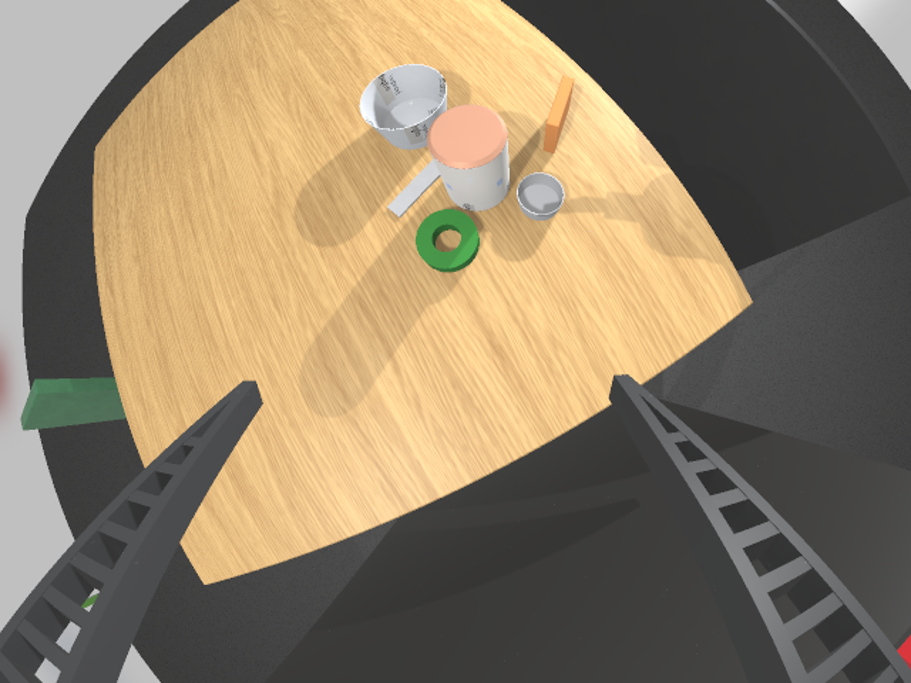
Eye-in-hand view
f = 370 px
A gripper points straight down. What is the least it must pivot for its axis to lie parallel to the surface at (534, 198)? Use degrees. 90 degrees
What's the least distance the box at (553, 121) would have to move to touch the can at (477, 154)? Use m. 0.053 m
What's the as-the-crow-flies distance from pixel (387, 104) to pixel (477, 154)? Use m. 0.216 m
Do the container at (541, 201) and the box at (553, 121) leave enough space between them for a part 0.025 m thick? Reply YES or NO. YES
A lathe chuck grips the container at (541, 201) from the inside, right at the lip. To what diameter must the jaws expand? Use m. 0.049 m
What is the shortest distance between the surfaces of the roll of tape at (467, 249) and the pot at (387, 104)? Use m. 0.097 m
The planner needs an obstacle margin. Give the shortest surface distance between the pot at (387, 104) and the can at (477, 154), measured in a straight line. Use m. 0.037 m
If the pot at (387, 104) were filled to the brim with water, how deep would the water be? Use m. 0.058 m
